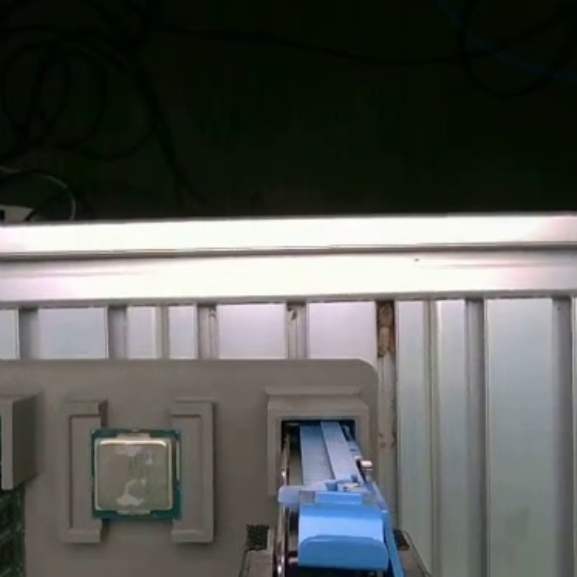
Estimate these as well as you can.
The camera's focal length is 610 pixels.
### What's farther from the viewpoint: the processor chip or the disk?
The processor chip

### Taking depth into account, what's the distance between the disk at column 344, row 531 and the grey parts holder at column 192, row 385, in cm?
14.6 cm

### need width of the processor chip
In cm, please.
3.7 cm

